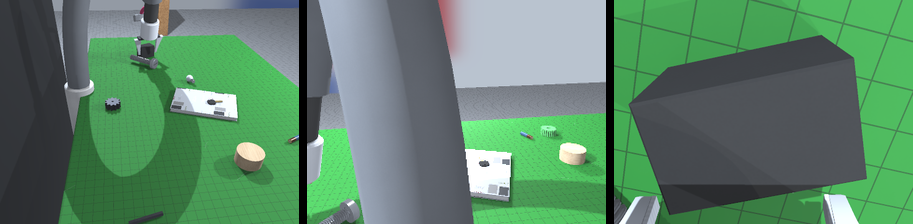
<question>How far is pixel (869, 34) to the box at (753, 124)?</question>
<answer>6.6 cm</answer>
<question>am i right that pixel (895, 153) is further from camera than the box at (753, 124)
Return a boolean.</question>
<answer>true</answer>
<question>which is deeper pixel (719, 75) or pixel (776, 211)</question>
<answer>pixel (776, 211)</answer>
<question>Pixel (704, 36) — depth?</question>
<answer>12.5 cm</answer>
<question>Depth reading at pixel (627, 109)?</question>
<answer>13.5 cm</answer>
<question>What's the z-distance of pixel (845, 3) from the camera?</question>
<answer>12.2 cm</answer>
<question>What's the camera's distance to pixel (869, 34)?</question>
<answer>12.7 cm</answer>
